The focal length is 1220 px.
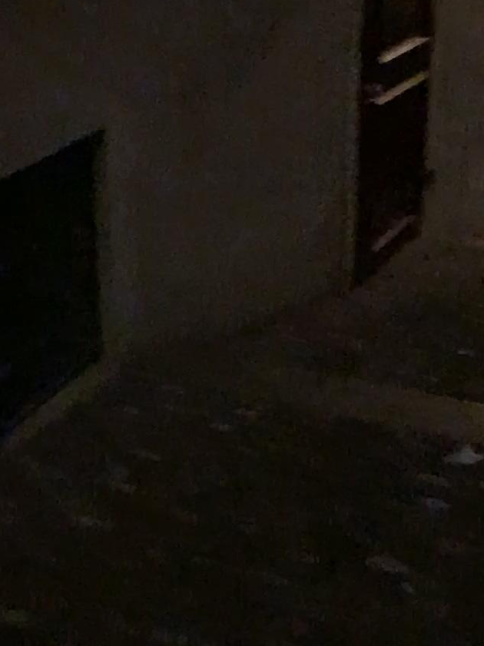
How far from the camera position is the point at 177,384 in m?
3.87

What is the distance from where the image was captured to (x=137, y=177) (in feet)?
12.9

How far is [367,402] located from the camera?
12.4 feet

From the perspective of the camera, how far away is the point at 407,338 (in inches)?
181

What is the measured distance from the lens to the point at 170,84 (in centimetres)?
403

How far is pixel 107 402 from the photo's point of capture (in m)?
3.70

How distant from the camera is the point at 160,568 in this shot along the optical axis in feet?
8.68
